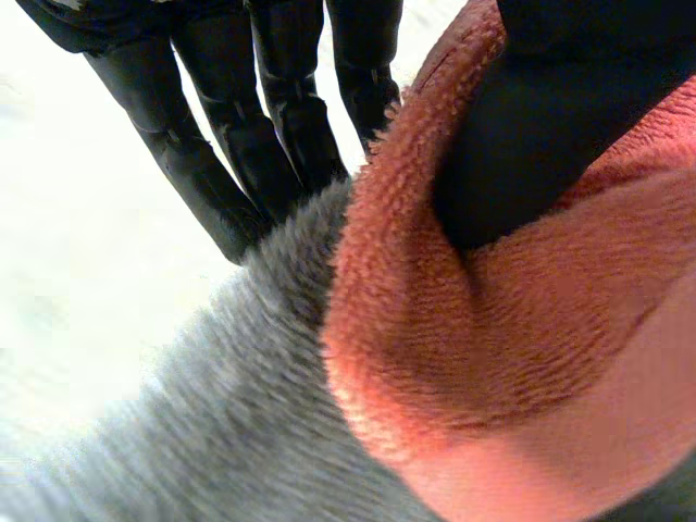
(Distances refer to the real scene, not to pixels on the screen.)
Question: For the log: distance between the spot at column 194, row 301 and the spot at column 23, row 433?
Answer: Approx. 21.3 cm

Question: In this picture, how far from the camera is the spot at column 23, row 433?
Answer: Approx. 43.1 cm

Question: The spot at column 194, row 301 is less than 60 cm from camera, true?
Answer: Yes

